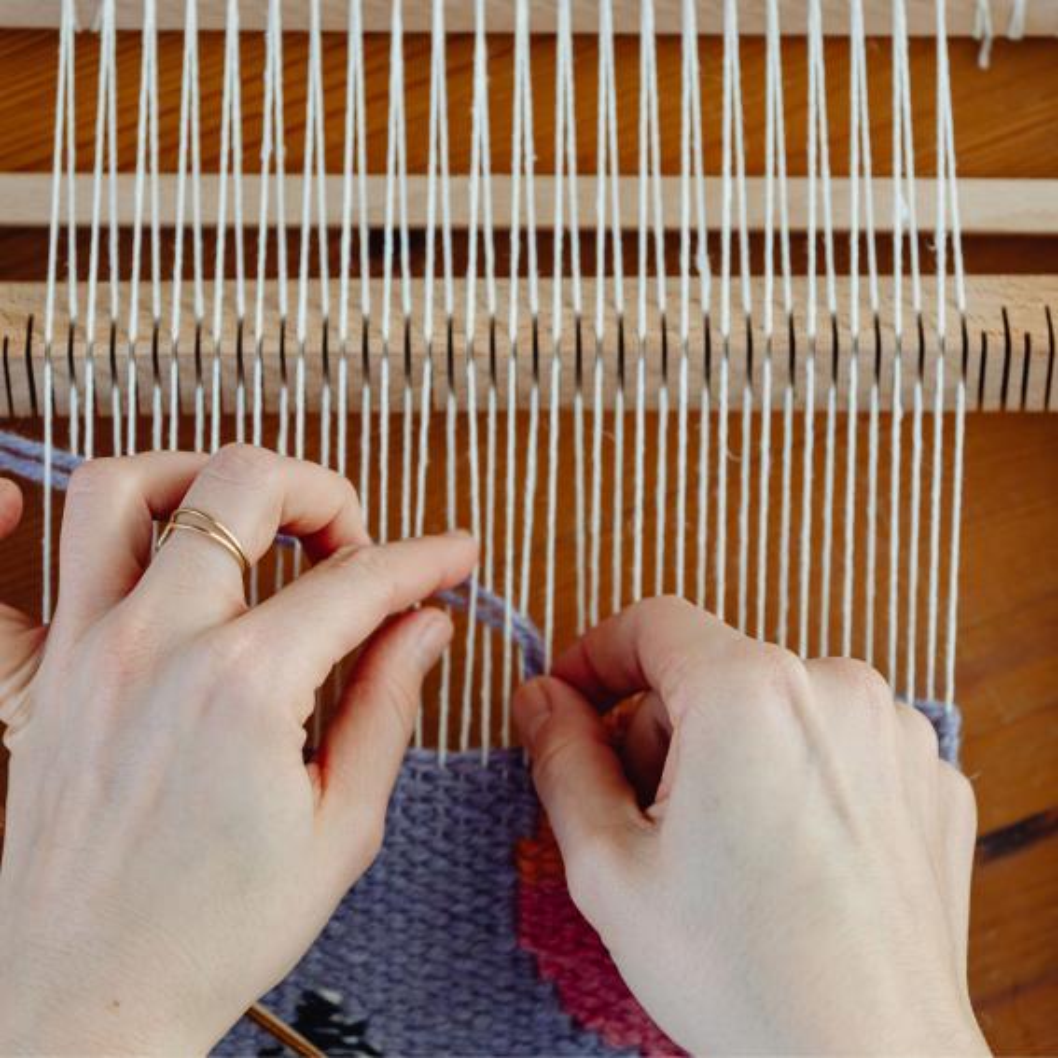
[request] Need to know how long the gold ring @ (206, 529) is before moving on.
[reply] 0.019 m
[request] Camera-to-woven textile @ (471, 932) range?
[reply] 0.533 m
[request] How much is the distance from the gold ring @ (206, 529) to the woven textile @ (471, 932)?
[reply] 0.134 m
